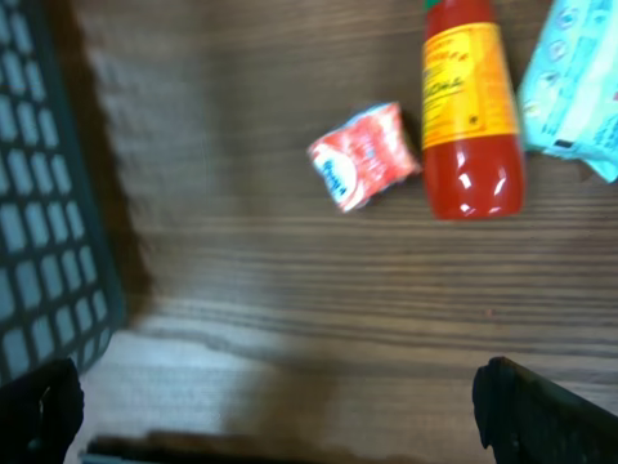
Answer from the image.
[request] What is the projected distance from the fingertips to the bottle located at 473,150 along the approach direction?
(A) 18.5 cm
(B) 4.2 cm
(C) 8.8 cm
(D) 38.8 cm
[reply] A
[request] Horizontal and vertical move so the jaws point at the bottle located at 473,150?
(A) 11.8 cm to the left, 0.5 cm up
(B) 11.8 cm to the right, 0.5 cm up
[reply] B
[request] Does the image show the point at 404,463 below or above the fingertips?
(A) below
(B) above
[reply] A
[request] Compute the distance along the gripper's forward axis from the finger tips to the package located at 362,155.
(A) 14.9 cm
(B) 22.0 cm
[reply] B
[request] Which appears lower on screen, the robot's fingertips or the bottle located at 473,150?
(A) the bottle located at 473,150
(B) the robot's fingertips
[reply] B
